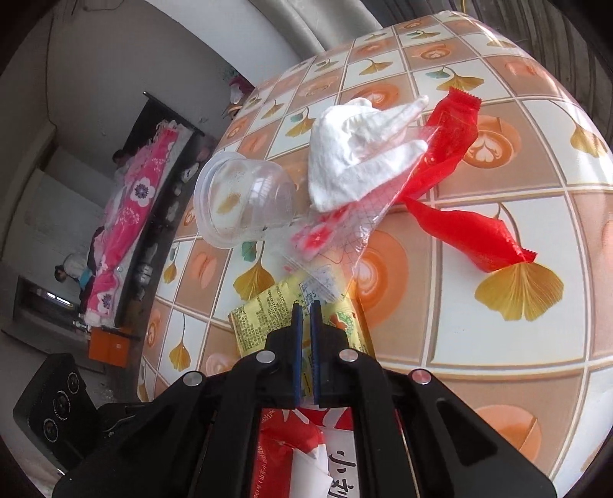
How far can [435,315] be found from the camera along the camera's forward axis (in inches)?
4.20

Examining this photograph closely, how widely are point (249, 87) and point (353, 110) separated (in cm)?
122.4

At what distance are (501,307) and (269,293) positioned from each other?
150 mm

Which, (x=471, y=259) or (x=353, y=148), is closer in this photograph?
(x=471, y=259)

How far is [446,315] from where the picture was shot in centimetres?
10.3

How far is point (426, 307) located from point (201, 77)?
6.810 feet

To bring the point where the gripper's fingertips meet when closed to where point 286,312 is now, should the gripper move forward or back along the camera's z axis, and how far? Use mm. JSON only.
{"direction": "forward", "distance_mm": 26}

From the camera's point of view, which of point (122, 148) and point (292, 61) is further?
point (122, 148)

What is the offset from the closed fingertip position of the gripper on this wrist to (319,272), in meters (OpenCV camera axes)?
(0.008, -0.024, 0.013)

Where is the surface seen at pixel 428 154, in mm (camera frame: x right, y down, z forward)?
(71, -57, 113)

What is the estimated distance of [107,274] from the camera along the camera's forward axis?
1.357 metres

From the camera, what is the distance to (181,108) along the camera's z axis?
1672mm

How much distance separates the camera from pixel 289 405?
0.227 feet

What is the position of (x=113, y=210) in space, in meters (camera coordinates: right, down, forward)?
(-1.800, -0.405, 1.640)

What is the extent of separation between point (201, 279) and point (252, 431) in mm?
236

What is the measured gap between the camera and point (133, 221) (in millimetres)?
1537

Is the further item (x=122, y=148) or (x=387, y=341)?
(x=122, y=148)

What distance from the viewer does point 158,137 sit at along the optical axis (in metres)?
1.767

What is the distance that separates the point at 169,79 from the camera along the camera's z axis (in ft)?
4.378

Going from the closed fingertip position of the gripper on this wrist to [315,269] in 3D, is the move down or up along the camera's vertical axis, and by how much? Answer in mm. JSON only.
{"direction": "up", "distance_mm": 27}

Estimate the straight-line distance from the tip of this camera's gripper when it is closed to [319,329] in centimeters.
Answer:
2.9

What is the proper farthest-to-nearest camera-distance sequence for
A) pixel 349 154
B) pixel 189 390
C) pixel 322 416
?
pixel 349 154 → pixel 322 416 → pixel 189 390

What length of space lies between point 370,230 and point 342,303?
42 mm

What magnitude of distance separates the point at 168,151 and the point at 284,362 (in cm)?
229.5

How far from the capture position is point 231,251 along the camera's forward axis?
24.2 cm

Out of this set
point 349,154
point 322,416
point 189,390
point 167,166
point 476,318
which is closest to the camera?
point 189,390

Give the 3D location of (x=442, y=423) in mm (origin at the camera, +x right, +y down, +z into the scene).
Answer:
(39, 48, 44)
